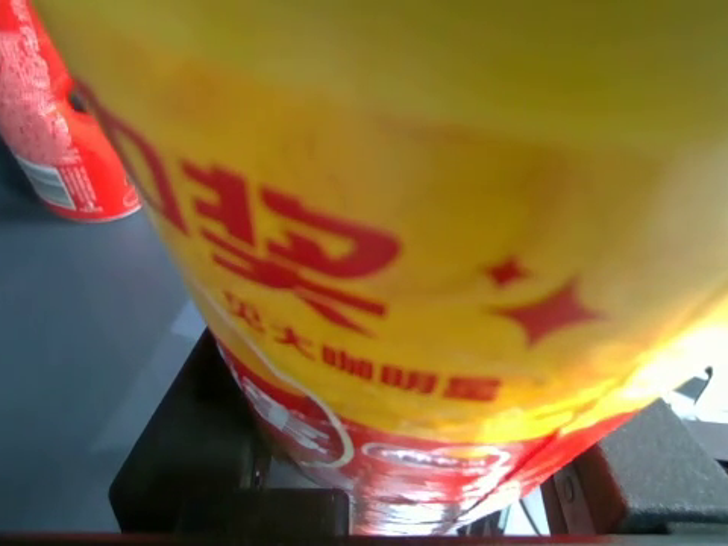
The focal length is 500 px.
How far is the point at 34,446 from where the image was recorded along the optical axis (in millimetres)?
208

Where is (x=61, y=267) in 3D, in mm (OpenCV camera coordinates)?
(-152, -3, 244)

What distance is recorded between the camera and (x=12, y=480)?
0.658 feet

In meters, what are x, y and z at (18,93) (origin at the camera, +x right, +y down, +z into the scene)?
(-0.142, -0.074, 0.200)

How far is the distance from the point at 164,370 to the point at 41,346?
5.6cm

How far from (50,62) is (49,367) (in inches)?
5.20

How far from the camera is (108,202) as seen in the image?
10.22 inches

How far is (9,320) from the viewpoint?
0.23 meters

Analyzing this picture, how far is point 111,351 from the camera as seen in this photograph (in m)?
0.24

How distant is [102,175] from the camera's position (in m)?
0.24

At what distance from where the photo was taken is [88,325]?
0.776ft

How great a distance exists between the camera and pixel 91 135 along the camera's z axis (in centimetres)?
22.6

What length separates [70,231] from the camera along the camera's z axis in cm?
25.7

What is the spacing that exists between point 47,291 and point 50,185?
5.3cm

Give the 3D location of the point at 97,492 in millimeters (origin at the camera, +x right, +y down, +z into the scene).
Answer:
(-115, 95, 208)

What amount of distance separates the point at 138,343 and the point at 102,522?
0.08 meters

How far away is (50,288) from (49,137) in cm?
7.2
